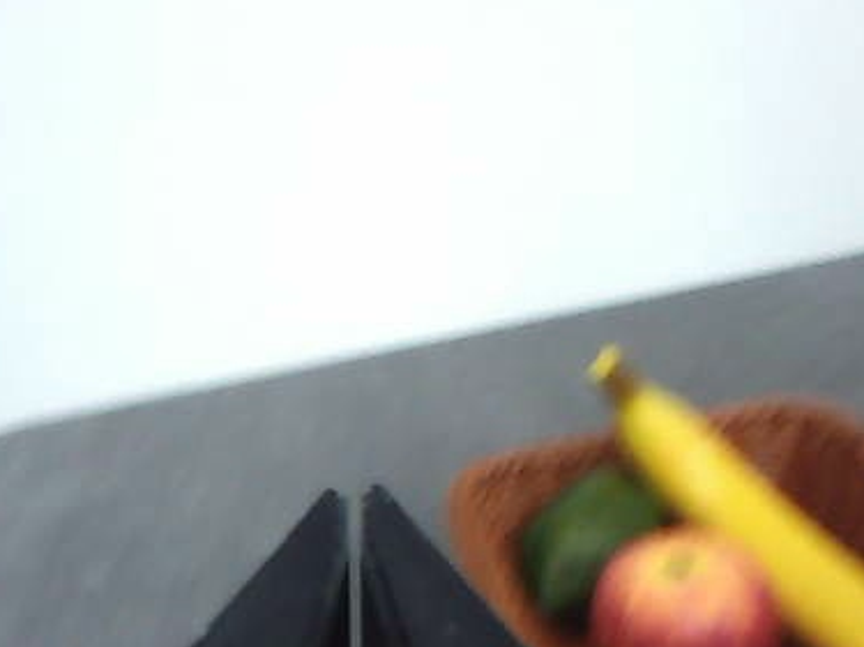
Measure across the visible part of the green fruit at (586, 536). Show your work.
True span ≈ 7.2 cm
Edges: (535, 600), (635, 477)
Span in the image = √((635 − 535)² + (600 − 477)²) = 159 px
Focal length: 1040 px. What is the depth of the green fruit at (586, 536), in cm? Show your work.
Distance from the camera = focal length × true span / span in the image = 1040 × 7.2 / 159 = 47.1 cm
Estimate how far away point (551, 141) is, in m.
0.730
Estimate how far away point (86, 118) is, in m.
0.688
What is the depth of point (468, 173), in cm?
73.2
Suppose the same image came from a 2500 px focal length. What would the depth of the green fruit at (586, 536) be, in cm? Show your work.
Distance from the camera = focal length × true span / span in the image = 2500 × 7.2 / 159 = 113.2 cm
